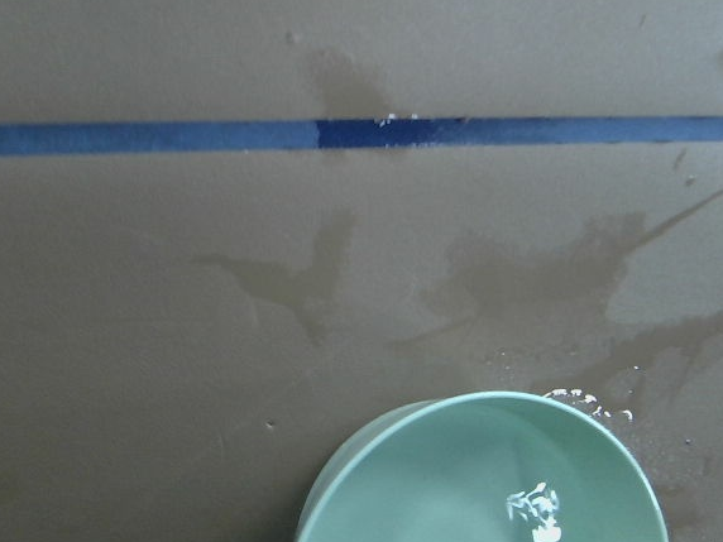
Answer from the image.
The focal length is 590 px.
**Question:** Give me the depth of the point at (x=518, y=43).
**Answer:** 8.5 inches

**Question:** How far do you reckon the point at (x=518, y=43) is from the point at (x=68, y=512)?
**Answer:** 8.6 inches

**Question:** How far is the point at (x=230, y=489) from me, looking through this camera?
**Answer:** 7.4 inches

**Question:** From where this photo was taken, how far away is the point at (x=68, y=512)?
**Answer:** 7.0 inches

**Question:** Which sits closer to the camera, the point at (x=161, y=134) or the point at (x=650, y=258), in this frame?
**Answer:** the point at (x=161, y=134)

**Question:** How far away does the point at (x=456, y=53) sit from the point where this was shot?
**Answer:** 8.2 inches

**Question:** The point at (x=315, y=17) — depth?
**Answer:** 7.7 inches

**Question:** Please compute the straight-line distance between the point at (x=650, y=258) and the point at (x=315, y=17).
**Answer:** 6.0 inches

